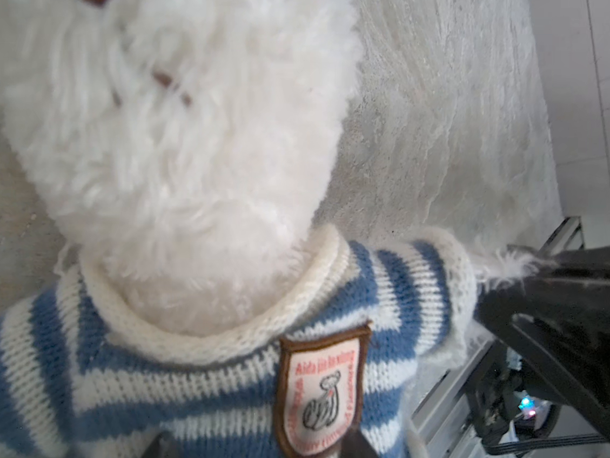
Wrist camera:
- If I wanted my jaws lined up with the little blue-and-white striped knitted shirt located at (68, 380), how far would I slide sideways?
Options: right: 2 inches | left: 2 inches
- left: 2 inches
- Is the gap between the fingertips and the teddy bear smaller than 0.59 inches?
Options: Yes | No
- No
